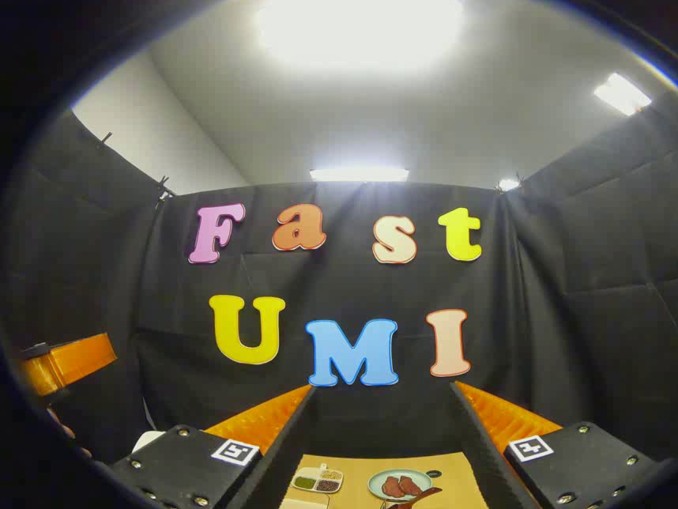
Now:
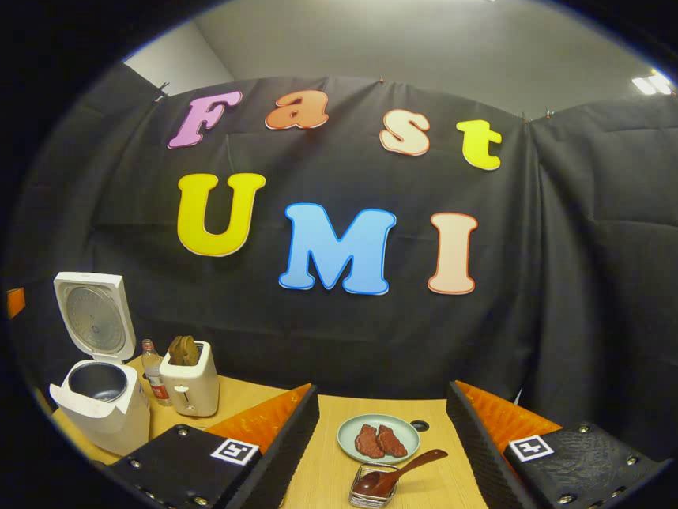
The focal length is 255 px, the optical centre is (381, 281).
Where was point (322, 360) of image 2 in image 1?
[351, 435]
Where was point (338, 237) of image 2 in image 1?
[352, 345]
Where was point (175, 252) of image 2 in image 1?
[216, 357]
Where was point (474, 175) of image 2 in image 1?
[459, 268]
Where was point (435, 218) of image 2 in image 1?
[429, 317]
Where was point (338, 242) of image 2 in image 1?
[352, 349]
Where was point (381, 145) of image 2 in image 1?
[375, 258]
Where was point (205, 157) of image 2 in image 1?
[227, 277]
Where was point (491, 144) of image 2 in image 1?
[472, 231]
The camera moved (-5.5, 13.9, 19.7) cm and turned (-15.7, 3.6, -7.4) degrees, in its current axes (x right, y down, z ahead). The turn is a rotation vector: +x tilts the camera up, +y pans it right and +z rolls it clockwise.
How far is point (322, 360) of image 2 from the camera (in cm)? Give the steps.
Same point in image 1: (351, 435)
Lens distortion: too large to triangulate
Estimated depth: about 81.4 cm
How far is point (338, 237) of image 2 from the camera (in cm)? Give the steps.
Same point in image 1: (352, 345)
Lens distortion: too large to triangulate
Estimated depth: about 78.0 cm
